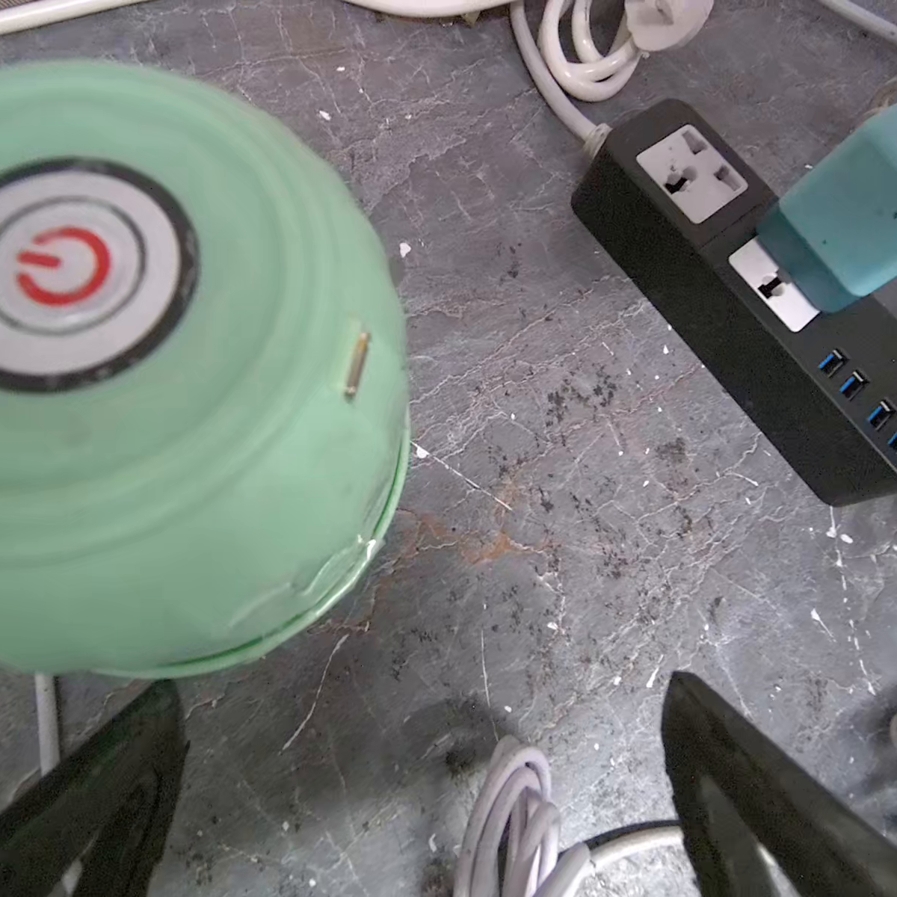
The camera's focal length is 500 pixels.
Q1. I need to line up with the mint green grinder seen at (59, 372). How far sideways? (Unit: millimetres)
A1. 40mm left

